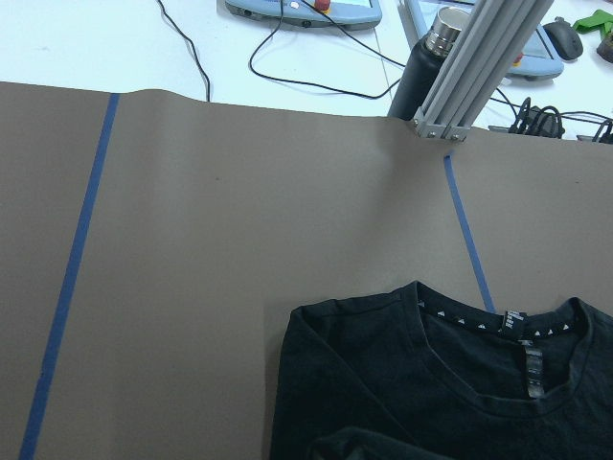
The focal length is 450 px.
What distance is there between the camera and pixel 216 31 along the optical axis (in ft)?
2.574

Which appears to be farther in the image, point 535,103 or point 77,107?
point 535,103

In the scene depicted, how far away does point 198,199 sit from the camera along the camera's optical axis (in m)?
0.458

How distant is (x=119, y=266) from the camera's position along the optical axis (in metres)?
0.403

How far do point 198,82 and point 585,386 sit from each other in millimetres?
647

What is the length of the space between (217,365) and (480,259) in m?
0.299

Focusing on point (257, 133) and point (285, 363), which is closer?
point (285, 363)

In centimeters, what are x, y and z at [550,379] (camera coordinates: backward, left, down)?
(-42.1, -23.1, 14.0)

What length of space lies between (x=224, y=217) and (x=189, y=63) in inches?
15.35

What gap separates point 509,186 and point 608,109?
20.28 inches

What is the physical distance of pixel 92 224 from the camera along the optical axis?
42.1cm

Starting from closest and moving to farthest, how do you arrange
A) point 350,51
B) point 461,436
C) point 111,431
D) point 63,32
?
point 111,431, point 461,436, point 63,32, point 350,51

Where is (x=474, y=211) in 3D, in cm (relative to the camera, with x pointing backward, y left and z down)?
(-52.2, -19.6, -2.5)

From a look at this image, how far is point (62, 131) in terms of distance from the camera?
47.1 centimetres

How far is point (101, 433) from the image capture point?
0.330m

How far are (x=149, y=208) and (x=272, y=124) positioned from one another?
18.2 cm

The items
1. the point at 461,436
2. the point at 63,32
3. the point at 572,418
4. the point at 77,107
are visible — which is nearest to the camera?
the point at 461,436

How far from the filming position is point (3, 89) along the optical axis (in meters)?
0.486

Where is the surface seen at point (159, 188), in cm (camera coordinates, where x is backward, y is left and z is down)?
(-45.7, 15.1, -4.5)

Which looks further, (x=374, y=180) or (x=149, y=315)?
(x=374, y=180)

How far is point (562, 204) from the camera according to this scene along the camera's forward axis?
1.826ft

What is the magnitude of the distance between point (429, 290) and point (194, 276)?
0.229 metres

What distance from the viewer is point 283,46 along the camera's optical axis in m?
0.797
